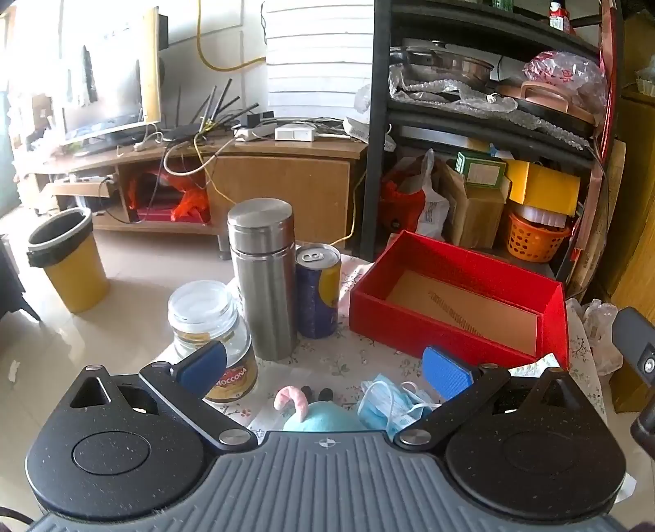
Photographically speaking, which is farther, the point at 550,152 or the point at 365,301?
the point at 550,152

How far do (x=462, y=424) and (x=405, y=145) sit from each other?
3.344ft

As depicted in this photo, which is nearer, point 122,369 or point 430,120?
point 430,120

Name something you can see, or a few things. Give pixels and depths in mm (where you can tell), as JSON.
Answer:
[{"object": "box", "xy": [459, 327]}, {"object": "plush", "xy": [315, 415], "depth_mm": 222}]

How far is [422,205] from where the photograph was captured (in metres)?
0.75

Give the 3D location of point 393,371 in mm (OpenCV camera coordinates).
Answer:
(79, 114, 349)

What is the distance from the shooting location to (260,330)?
330 millimetres

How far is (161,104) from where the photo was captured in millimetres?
935

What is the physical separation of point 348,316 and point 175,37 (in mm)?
1269

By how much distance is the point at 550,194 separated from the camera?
60.3 centimetres

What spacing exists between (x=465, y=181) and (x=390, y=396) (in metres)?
0.66

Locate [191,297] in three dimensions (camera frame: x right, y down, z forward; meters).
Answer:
(-0.120, 0.019, 0.253)

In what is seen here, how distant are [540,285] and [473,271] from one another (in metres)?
0.12

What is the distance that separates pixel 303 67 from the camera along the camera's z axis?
0.82 meters

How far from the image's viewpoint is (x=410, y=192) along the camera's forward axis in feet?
2.37

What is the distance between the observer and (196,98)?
949 millimetres

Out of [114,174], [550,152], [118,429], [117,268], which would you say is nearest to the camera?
[118,429]

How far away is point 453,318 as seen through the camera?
413 millimetres
